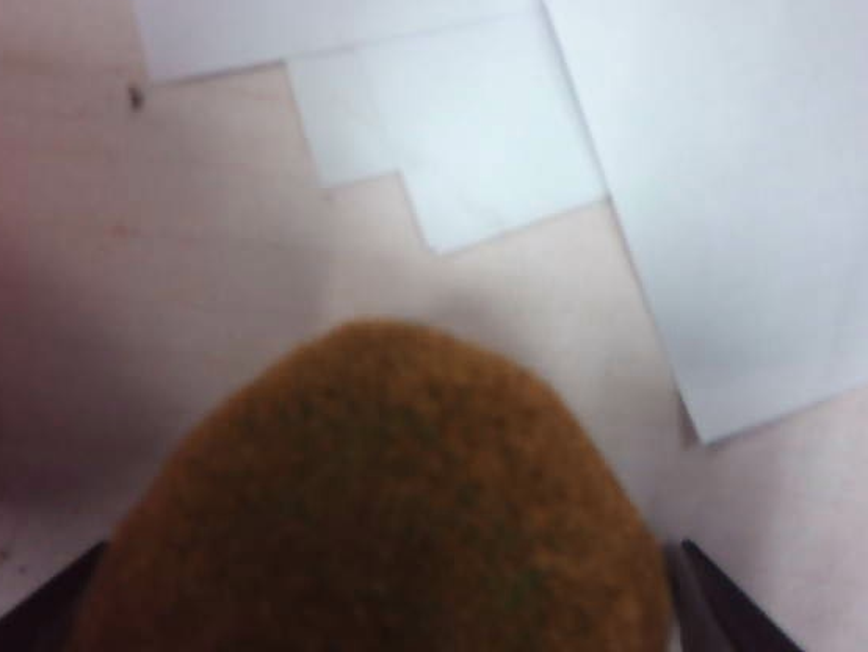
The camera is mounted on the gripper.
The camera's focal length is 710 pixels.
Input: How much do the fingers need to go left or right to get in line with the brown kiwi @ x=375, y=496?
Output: 0.003 meters to the left
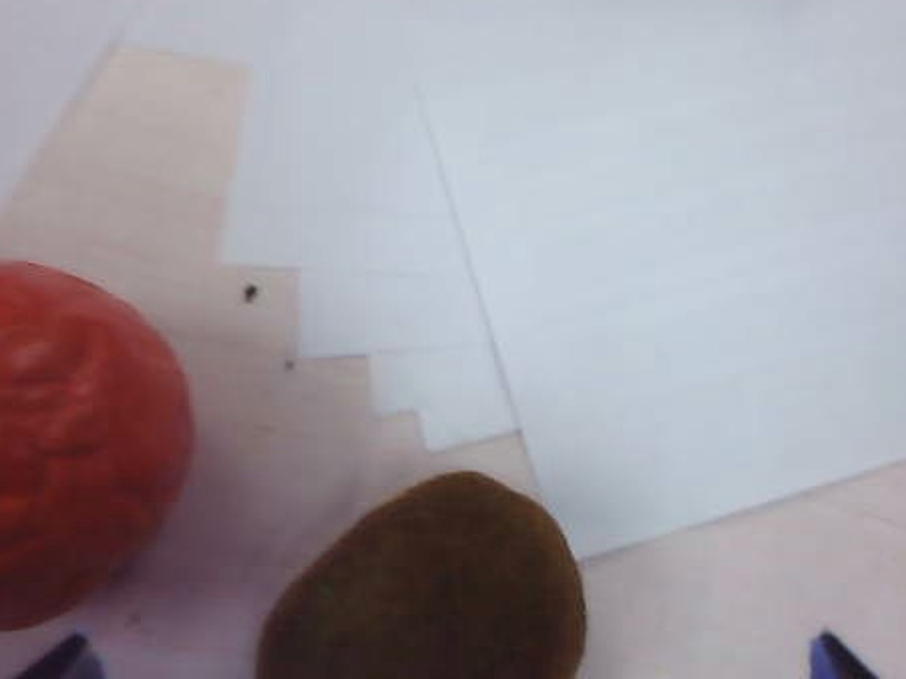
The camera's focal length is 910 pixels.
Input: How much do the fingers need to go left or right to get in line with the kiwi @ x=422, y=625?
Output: 0.014 meters to the left
